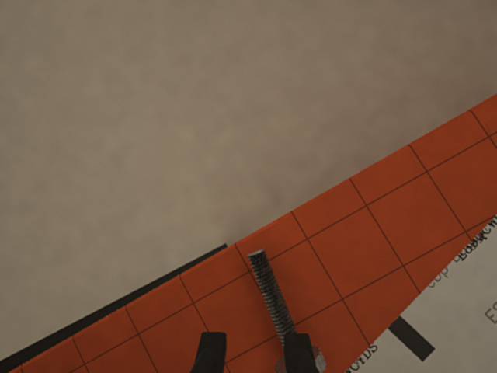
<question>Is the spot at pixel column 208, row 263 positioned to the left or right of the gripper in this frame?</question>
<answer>I'd say left.</answer>
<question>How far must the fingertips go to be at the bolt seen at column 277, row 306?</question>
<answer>Close to 6.8cm.</answer>
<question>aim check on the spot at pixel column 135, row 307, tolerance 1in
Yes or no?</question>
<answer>No</answer>
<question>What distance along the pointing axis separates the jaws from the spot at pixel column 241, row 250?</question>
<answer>About 9.1cm, forward only.</answer>
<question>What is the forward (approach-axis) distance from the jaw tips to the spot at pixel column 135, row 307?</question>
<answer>8.6cm ahead.</answer>
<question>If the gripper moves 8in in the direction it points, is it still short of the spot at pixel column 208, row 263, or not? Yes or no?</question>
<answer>No</answer>
